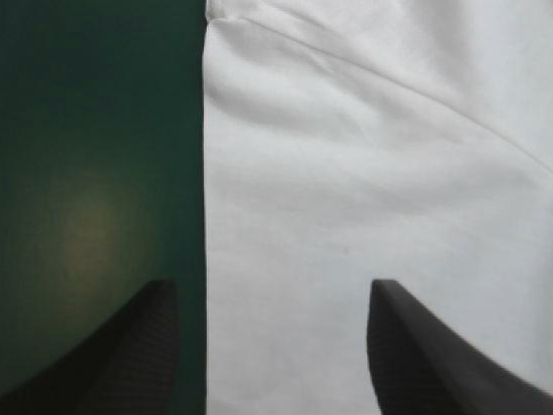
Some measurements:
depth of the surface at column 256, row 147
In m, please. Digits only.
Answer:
0.226
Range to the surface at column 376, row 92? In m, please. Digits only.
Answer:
0.229
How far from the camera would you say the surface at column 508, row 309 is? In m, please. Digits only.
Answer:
0.227
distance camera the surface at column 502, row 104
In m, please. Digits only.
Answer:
0.229
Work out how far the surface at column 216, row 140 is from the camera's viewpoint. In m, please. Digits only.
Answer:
0.226
